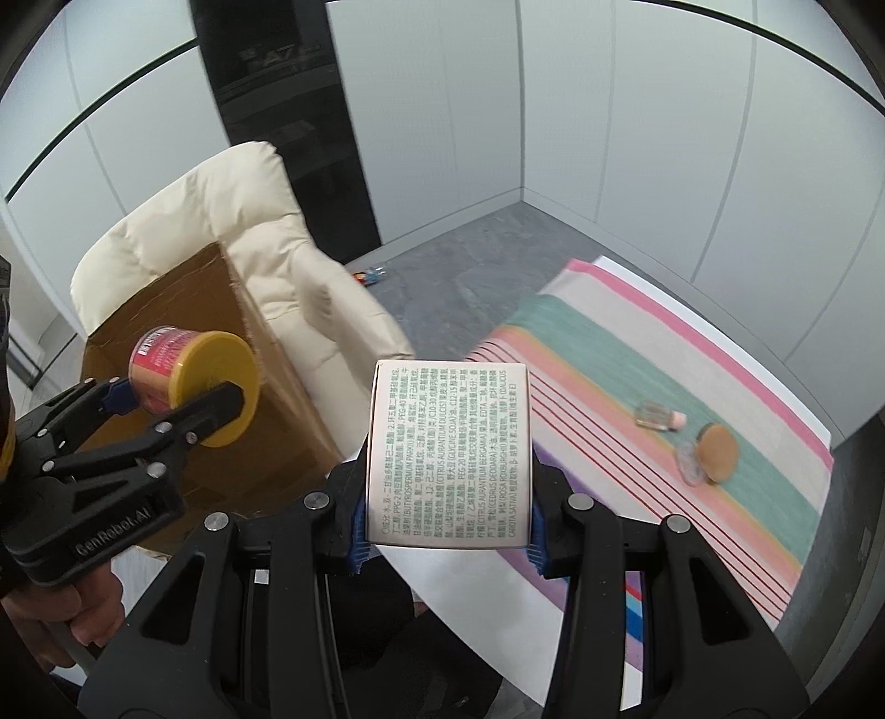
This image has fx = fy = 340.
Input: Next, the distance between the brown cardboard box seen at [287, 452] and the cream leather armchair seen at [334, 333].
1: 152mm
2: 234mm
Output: 2: 234mm
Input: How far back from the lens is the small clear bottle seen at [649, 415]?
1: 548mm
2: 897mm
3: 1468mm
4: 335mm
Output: 4: 335mm
